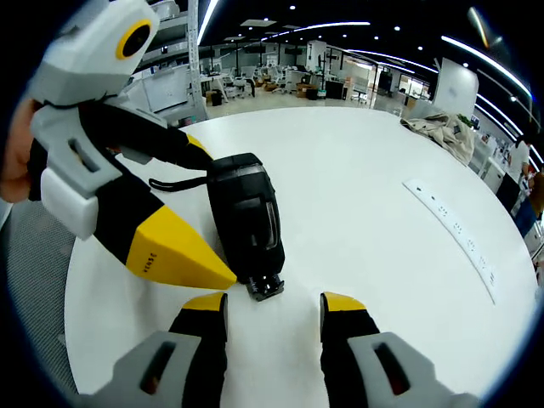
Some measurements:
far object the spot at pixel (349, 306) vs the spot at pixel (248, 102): spot at pixel (248, 102)
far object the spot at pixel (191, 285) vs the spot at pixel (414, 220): spot at pixel (414, 220)
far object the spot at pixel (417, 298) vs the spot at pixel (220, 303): spot at pixel (417, 298)
